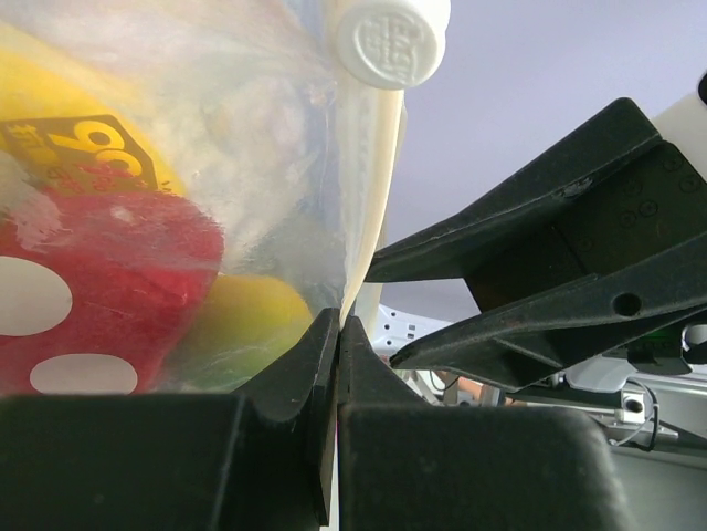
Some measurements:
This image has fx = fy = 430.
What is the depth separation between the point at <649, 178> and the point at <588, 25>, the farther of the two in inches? 14.1 inches
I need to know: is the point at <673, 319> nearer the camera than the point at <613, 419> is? yes
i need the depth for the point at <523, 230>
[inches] 7.2 inches
